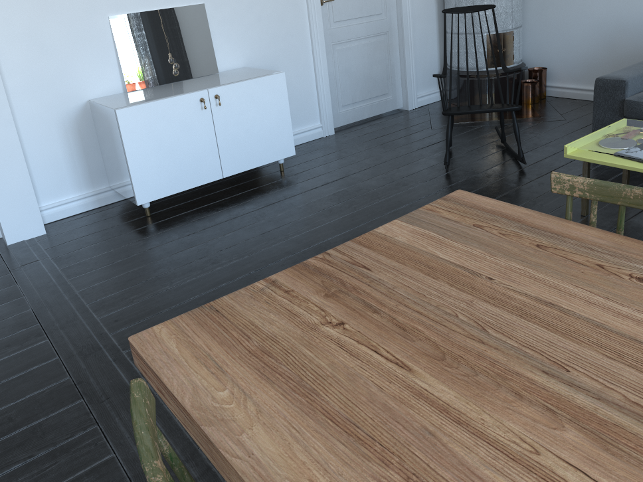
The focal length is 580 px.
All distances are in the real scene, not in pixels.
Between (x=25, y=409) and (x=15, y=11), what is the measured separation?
95.5 inches

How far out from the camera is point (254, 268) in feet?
9.78

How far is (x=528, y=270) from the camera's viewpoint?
129cm

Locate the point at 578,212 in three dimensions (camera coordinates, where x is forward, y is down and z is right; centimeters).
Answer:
(314, -16, 139)

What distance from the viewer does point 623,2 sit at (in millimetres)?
4616

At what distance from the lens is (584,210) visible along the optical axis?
307 centimetres

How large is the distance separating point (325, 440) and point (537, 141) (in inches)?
152

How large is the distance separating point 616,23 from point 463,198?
13.3 ft

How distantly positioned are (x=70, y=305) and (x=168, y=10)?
7.13 ft

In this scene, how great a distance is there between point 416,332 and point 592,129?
3.52 m

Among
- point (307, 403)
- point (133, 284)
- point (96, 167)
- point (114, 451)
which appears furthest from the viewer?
point (96, 167)

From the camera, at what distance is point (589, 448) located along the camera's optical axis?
849mm

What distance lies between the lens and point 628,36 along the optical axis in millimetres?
4692

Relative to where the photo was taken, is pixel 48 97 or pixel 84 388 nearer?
pixel 84 388

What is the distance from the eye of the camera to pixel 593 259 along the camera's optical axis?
4.23 ft

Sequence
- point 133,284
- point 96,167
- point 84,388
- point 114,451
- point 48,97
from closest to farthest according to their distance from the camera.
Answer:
point 114,451, point 84,388, point 133,284, point 48,97, point 96,167

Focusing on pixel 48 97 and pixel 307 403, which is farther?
pixel 48 97

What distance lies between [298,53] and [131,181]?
186 cm

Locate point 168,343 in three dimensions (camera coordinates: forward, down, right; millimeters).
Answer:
(1187, 200, -301)

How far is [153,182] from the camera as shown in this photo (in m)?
3.66

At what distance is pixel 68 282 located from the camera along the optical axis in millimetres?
3073

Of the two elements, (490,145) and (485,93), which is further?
(485,93)

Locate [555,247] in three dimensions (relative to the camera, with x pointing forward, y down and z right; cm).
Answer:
(136, 1, 54)
